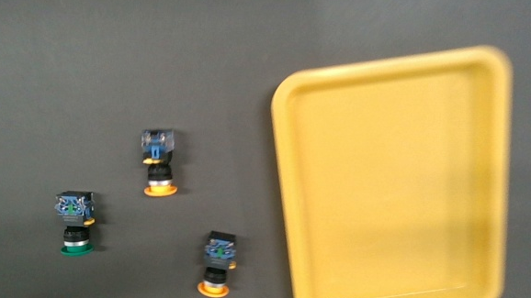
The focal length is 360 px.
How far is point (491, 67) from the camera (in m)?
0.392
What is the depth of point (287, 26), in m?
0.409
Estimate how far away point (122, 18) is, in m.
0.409
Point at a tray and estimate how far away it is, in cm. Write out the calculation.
Location: (393, 145)
Edge pixels: (283, 204), (507, 177)
Apparent span = sqrt((507 - 283)**2 + (204 - 177)**2) = 226 px
Real span ~ 27.0 cm
Depth = focal length * real span / apparent span = 360 * 27.0 / 226 = 43.0 cm
